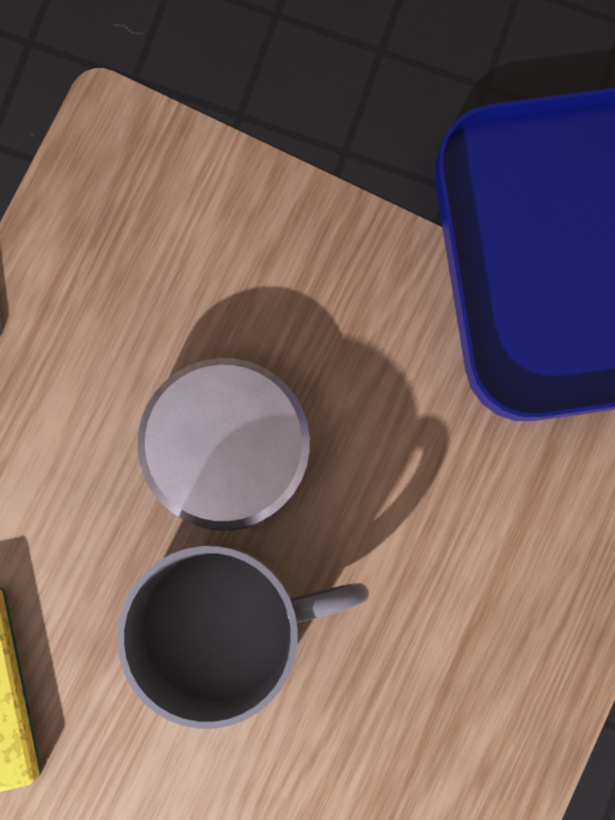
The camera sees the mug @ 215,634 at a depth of 25.5 inches.
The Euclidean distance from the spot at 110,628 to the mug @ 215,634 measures 2.1 inches.
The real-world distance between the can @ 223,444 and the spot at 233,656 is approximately 4.3 inches.
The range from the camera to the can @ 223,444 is 24.7 inches.
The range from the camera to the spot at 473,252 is 26.5 inches.
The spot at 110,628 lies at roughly 25.6 inches from the camera.
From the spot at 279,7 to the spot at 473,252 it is 6.7 inches.
